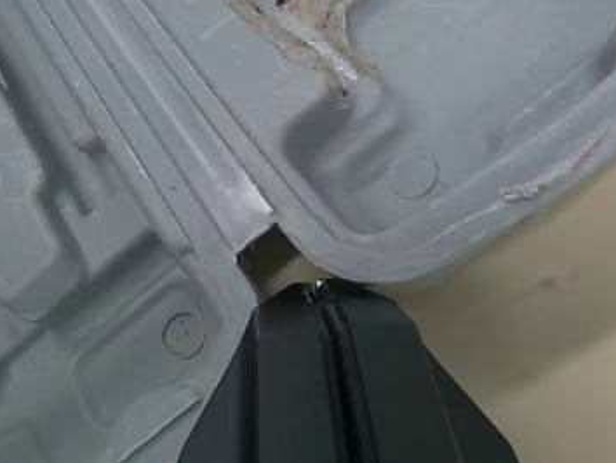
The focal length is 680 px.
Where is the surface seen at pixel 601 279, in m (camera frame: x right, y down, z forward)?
(0.048, 0.008, 0.115)

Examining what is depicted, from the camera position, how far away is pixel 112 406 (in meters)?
0.12

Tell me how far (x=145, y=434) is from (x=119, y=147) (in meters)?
0.04

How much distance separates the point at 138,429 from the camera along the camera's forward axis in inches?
3.95

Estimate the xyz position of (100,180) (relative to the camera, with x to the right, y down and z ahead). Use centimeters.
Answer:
(-3.8, -0.9, 12.0)

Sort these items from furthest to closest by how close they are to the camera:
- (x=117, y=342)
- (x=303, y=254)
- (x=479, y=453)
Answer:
(x=117, y=342) → (x=303, y=254) → (x=479, y=453)

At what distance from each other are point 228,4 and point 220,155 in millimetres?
27

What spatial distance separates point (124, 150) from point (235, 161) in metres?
0.02

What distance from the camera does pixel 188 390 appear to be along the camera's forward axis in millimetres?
98

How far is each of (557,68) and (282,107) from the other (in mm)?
43

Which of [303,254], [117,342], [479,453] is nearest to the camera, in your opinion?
[479,453]

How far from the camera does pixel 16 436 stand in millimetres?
122

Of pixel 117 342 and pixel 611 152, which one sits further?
pixel 117 342

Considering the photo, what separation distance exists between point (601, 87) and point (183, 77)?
0.06 m

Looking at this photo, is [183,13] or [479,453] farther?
[183,13]

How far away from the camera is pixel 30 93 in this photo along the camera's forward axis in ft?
0.43

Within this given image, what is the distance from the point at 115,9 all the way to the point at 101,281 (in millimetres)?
47

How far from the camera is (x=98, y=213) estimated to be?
0.12m

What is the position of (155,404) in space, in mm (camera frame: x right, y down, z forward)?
(-23, 26, 101)

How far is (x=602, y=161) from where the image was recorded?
81 millimetres

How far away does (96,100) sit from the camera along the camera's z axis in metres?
0.11

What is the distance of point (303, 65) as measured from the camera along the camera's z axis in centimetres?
10.3

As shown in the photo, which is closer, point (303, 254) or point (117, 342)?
point (303, 254)
